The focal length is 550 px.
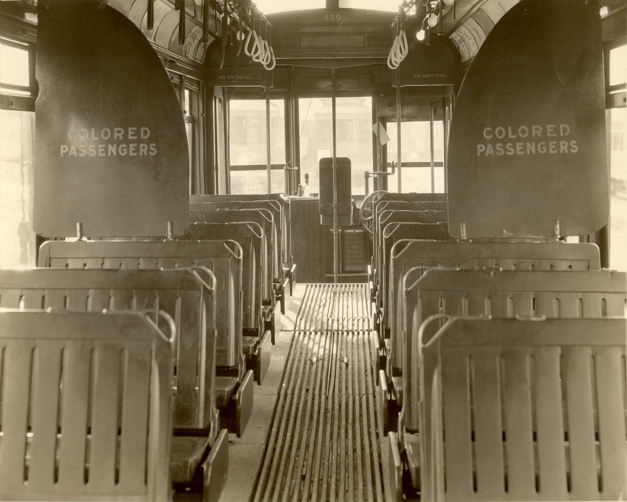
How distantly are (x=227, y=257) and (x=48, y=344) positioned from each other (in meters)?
1.05

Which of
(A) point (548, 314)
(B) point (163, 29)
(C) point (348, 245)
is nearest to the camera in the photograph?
(A) point (548, 314)

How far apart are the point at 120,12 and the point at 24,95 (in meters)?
0.90

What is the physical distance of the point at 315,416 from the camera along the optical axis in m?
3.22

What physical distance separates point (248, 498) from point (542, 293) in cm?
151

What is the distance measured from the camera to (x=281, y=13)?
722 centimetres

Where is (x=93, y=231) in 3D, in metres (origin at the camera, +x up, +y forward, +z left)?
(0.10, 2.64, 1.06)

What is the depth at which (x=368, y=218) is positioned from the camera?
7109 millimetres

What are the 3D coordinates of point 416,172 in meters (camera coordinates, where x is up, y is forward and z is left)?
(1.21, 8.45, -1.59)

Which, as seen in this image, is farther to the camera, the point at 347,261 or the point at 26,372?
the point at 347,261

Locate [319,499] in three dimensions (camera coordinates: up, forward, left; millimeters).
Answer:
(-1062, 2342, -24)

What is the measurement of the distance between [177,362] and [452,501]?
1.14m

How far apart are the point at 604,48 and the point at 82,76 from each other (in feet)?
10.4

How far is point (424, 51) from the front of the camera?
7.68 meters

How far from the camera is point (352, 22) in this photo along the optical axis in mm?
7414

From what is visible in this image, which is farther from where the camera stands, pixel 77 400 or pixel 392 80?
pixel 392 80

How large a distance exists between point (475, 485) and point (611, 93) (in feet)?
9.36

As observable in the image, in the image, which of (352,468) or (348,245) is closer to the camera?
(352,468)

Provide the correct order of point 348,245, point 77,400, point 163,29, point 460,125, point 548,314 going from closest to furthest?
1. point 77,400
2. point 548,314
3. point 460,125
4. point 163,29
5. point 348,245

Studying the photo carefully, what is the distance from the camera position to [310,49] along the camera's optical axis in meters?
7.48

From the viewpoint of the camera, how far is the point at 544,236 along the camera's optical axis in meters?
2.80

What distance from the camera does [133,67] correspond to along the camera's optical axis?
257cm

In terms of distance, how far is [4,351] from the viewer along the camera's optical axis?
168 cm
